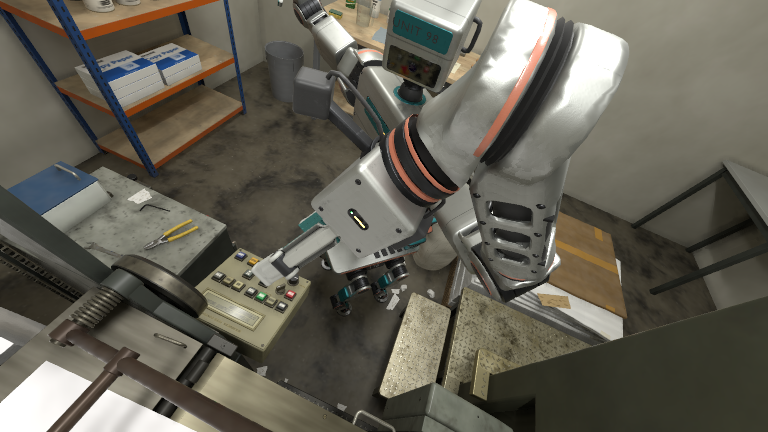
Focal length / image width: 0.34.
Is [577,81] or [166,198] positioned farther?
[166,198]

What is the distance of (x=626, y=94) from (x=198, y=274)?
123.82 inches

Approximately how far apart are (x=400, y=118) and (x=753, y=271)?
360.9 cm

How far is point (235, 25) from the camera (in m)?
2.662

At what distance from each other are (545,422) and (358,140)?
2.920ft

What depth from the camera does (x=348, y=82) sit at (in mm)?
179

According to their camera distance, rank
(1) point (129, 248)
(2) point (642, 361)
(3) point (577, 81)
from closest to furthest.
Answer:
(3) point (577, 81) < (2) point (642, 361) < (1) point (129, 248)

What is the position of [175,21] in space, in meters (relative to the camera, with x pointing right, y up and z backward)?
(-1.574, 1.469, -2.134)

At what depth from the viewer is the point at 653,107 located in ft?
7.421

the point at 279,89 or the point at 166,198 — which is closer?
the point at 166,198

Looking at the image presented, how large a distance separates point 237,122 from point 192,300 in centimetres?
241.5

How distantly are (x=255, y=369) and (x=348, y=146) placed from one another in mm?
1934

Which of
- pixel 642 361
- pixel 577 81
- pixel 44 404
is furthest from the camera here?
pixel 642 361

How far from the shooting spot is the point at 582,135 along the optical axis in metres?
0.129

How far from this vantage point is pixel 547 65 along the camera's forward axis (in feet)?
0.409

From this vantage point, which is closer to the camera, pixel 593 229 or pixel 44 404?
pixel 44 404

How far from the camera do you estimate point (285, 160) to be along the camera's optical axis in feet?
7.884

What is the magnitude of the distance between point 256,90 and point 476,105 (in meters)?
3.289

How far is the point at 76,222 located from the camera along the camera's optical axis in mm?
986

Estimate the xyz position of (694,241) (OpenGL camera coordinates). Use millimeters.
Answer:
(3209, -264, -2922)

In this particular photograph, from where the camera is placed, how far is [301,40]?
290.3 centimetres

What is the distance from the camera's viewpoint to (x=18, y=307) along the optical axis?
1.407m

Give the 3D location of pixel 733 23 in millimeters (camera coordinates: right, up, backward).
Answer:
(2241, 1234, -1813)
